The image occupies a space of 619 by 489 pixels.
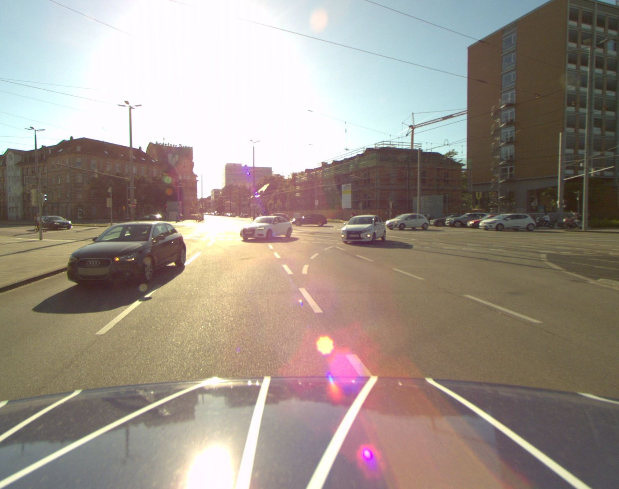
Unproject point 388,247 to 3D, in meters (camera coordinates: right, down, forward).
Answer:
(3.68, 0.11, 16.00)

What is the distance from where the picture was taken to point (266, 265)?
9988 millimetres

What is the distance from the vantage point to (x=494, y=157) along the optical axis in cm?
6934

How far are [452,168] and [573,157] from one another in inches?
718

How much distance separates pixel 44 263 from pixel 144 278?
6.47 meters

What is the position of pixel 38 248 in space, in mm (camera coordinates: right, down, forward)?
(-14139, 256, 14753)

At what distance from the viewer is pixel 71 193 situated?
62.7 meters

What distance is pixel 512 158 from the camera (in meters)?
65.2

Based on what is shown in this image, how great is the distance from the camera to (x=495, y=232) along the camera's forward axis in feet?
85.9

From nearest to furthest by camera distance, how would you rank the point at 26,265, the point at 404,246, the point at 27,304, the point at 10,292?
1. the point at 27,304
2. the point at 10,292
3. the point at 26,265
4. the point at 404,246

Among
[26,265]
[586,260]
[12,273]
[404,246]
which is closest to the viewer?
[12,273]

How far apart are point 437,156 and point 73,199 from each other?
76495 millimetres

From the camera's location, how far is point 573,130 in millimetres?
59940

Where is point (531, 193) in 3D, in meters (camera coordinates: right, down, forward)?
(41.14, -9.91, 65.04)

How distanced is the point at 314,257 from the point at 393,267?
9.46 feet

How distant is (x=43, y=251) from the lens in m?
13.4

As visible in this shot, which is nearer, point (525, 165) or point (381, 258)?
point (381, 258)

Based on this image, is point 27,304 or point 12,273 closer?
point 27,304

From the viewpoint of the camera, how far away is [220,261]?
423 inches

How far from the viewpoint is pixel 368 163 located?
6065cm

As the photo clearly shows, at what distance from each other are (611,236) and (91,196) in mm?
82143

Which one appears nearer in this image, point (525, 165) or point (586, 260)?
point (586, 260)

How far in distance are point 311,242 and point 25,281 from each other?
42.2 feet
